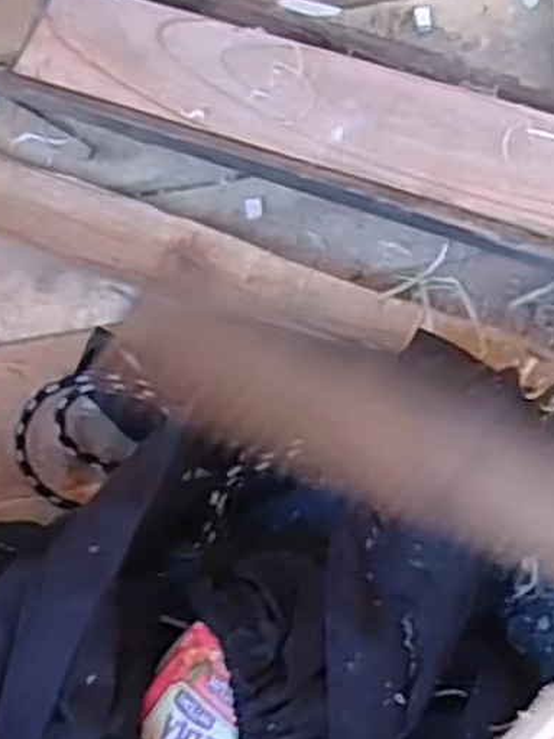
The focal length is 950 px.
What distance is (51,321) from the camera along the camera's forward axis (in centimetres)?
53.6

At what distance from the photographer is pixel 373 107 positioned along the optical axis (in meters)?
0.485

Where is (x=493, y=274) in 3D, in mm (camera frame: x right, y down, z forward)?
(122, -54, 525)

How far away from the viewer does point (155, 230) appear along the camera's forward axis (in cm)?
52.1

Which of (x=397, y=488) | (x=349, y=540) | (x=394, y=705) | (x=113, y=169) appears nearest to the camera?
(x=394, y=705)

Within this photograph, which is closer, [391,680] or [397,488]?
[391,680]

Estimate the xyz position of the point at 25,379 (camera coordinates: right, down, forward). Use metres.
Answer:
(-0.139, 0.005, 0.537)

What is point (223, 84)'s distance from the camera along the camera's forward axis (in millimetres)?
496

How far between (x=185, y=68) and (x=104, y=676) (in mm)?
316

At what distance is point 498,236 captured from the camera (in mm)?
469

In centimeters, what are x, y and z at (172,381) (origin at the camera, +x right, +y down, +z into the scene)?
(-5.5, 0.6, 51.4)

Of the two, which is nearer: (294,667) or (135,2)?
(294,667)

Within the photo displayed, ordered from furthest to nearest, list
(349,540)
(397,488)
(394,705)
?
(397,488)
(349,540)
(394,705)

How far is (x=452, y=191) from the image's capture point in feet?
1.565

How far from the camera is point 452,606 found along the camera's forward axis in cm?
31.8

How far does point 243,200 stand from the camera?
544mm

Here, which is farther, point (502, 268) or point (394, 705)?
point (502, 268)

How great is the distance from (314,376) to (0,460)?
0.582 ft

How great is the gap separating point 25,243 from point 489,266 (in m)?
0.260

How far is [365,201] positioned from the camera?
48.2 cm

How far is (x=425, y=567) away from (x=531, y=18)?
1.221 feet

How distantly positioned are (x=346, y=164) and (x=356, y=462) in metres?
0.154

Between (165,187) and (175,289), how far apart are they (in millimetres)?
69
